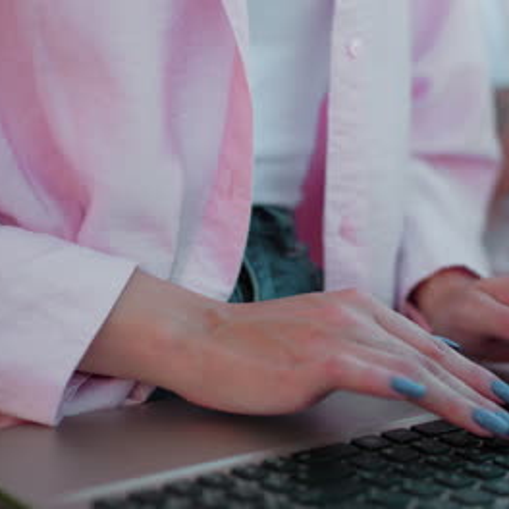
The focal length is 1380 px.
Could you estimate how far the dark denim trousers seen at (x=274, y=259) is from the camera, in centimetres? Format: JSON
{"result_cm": 76.2}
